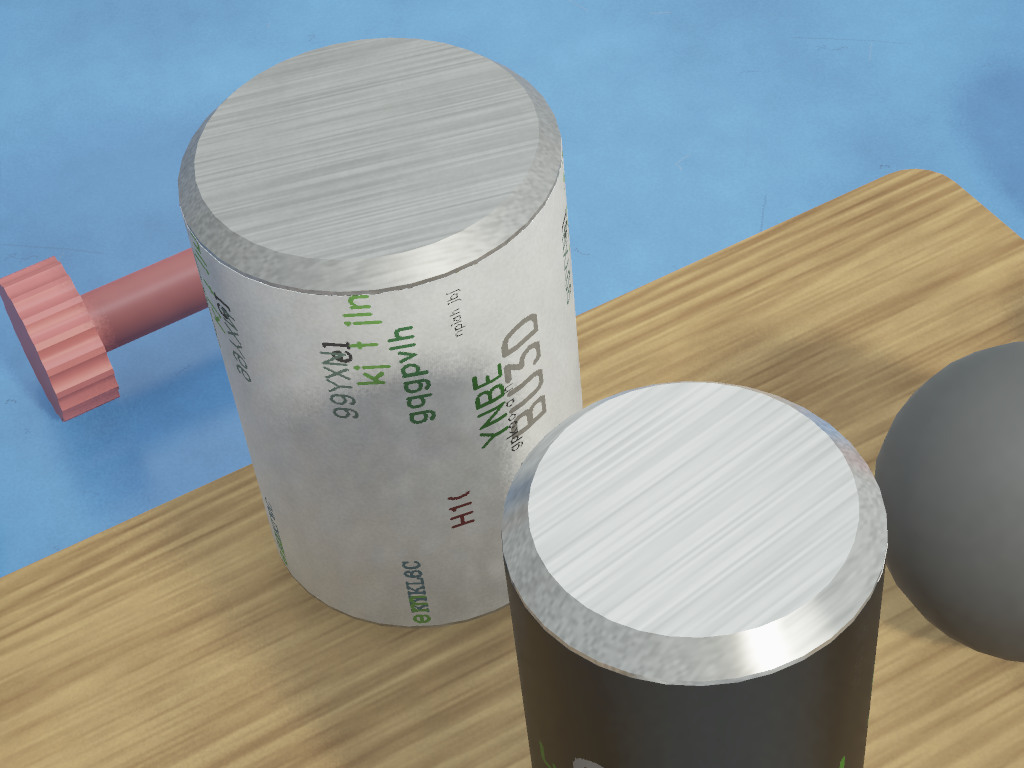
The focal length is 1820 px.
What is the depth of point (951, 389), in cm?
36.0
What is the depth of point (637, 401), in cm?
26.2
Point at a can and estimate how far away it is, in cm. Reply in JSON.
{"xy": [388, 312], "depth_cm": 32.8}
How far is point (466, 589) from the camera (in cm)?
39.0
